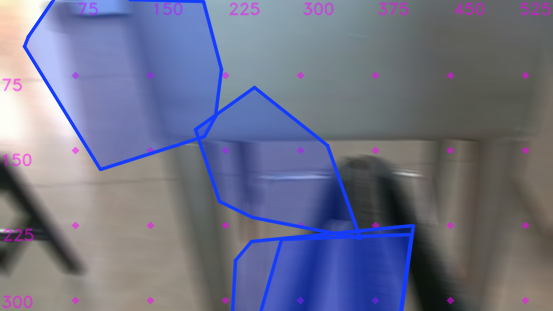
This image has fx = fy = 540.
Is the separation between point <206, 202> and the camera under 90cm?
yes

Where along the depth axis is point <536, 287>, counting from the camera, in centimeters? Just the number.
98.7

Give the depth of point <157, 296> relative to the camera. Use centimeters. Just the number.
106.2

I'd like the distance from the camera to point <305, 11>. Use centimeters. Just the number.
45.7

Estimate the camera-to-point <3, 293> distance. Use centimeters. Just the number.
110.3

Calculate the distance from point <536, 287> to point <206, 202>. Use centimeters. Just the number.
72.5

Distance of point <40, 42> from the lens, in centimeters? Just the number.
212.3

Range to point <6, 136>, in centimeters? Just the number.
158.9

